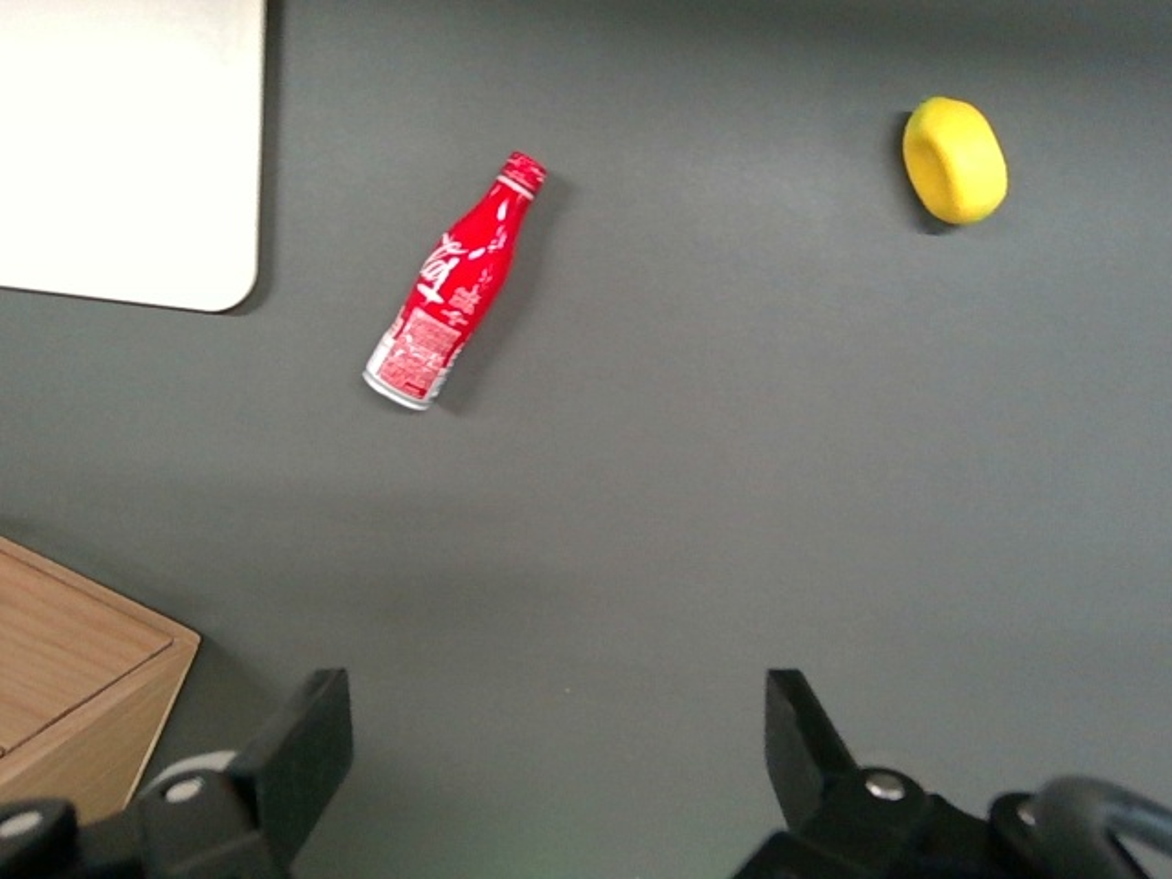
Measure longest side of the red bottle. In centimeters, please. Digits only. 18.6
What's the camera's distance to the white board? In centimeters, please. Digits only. 50.6
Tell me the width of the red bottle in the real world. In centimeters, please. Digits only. 4.9
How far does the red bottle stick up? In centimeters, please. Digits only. 5.4
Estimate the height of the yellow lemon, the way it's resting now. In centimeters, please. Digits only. 4.6
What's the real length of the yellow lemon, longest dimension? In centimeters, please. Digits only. 8.6
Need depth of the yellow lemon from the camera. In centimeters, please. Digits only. 45.1
